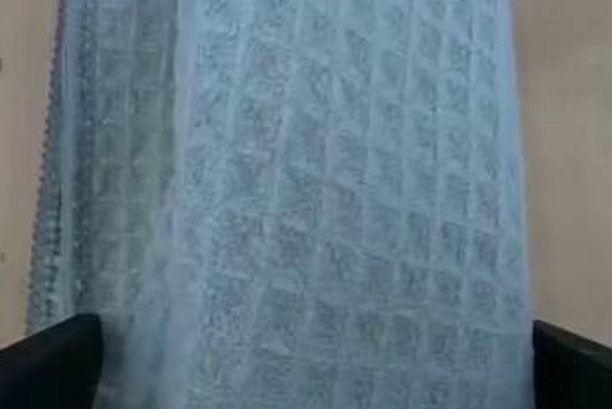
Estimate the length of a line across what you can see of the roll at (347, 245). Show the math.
Real size: about 9.9 cm
Edges: (35, 245), (525, 245)
Apparent size = 525 - 35 = 490 px
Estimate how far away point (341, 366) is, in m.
0.09
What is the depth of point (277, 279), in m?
0.08
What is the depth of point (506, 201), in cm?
10.5
